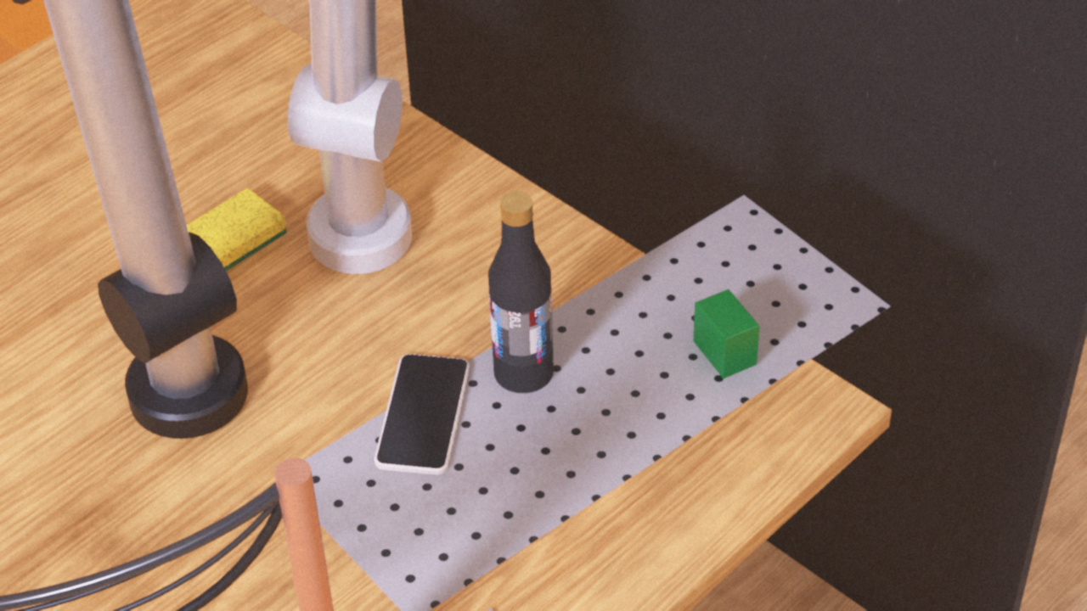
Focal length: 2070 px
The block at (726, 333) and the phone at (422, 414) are 0.31 m apart.
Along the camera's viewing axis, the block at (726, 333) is 2.02 m out.
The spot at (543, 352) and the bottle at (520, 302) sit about 0.08 m from each other.
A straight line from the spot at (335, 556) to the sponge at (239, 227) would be 0.43 m long.
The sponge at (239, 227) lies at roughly 2.18 m from the camera.
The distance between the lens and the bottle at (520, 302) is 1.95 m.
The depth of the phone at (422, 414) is 2.02 m.
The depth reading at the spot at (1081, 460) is 3.13 m.
